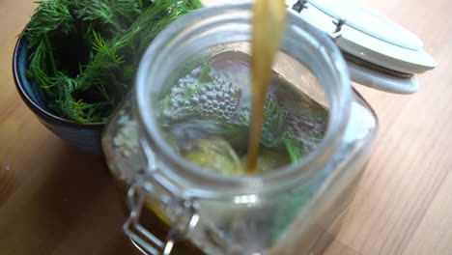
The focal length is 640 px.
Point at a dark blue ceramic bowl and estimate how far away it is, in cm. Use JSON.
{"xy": [45, 115], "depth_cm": 32.1}
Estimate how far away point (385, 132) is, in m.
0.398
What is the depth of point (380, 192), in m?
0.381
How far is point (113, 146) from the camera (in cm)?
30.1
